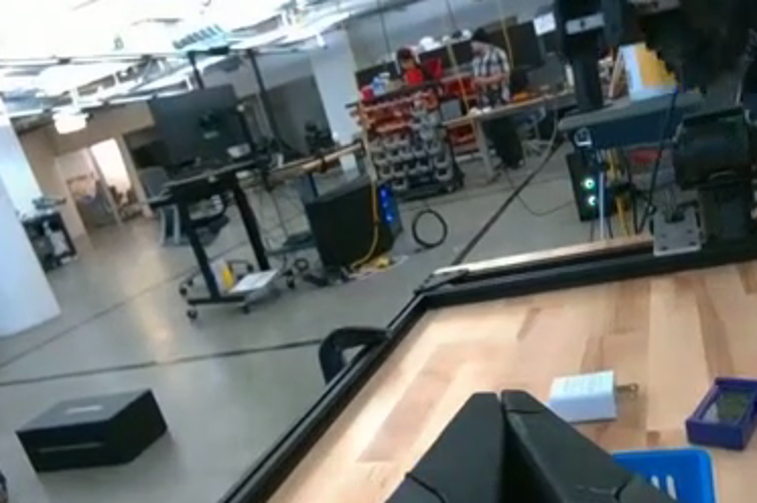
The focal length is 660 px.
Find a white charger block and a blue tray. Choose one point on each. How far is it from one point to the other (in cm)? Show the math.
White charger block: at (581, 400), depth ≈ 47.7 cm
Blue tray: at (674, 469), depth ≈ 31.4 cm
Difference across the image ≈ 1.3 cm
Depth difference = 47.7 - 31.4 = 16.3 cm
Total distance = √(difference across the image² + depth difference²) = √(1.3² + 16.3²) = 16.4 cm
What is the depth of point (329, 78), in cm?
499.2
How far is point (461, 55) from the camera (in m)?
4.835
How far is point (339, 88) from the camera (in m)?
5.023
